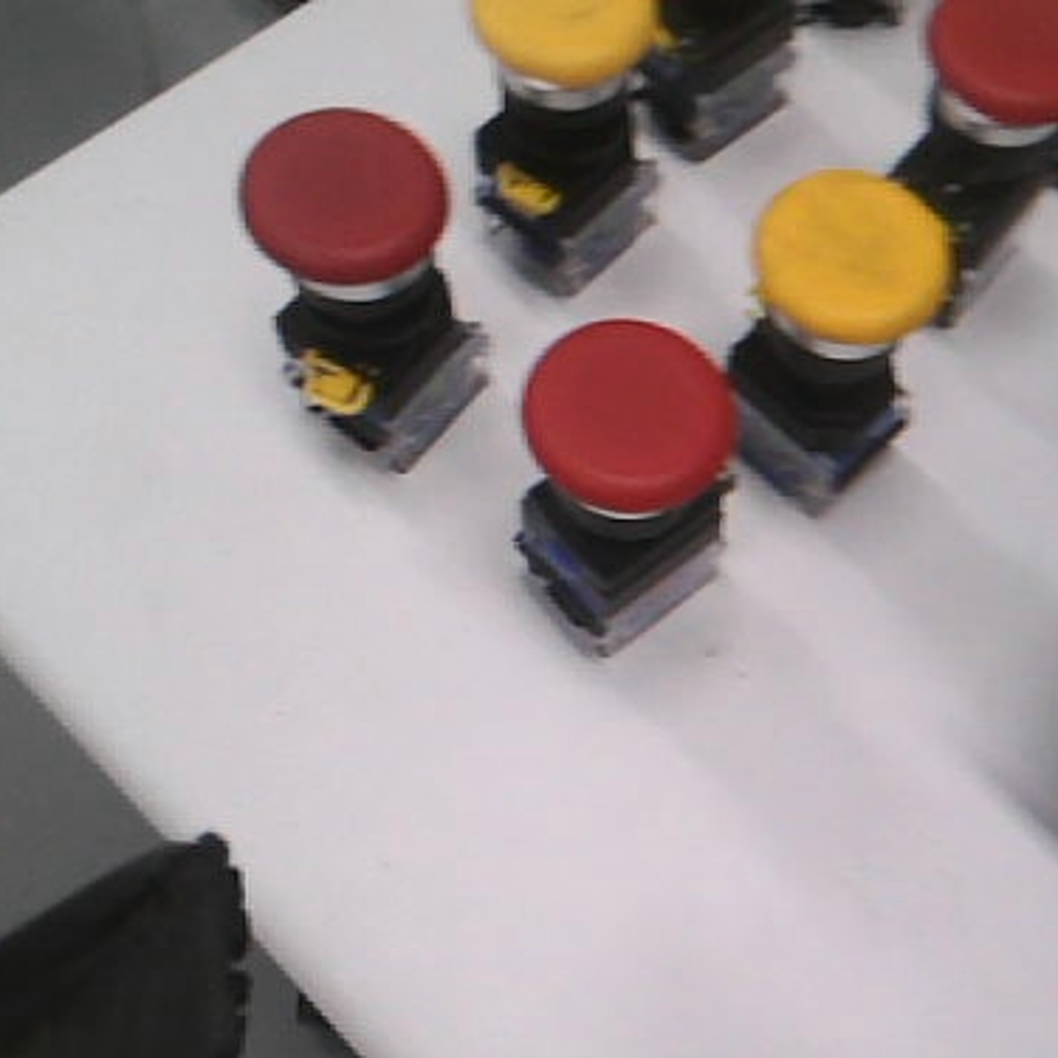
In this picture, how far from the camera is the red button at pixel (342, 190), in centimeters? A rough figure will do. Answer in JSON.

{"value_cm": 26}

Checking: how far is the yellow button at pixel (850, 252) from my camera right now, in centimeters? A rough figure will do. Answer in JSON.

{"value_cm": 26}

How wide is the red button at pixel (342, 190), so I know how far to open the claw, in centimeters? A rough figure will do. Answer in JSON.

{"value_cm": 4}

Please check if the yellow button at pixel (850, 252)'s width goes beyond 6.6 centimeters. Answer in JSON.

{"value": false}

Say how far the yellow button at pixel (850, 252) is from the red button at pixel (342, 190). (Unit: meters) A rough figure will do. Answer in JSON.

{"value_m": 0.09}

